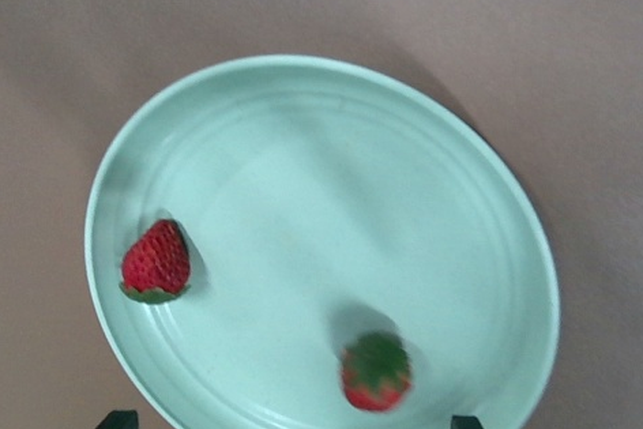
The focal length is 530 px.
Question: Is the small red strawberry located at (155, 266) more than 0.01 m wide, edge to edge? (Y/N)
Answer: Y

Question: what depth is the mint-green plate located at (341, 206) at
Answer: 0.220 m

Question: Not the pixel distance, the real one: how far is the mint-green plate located at (341, 206) from the small red strawberry located at (155, 266)?
Answer: 0.084 m

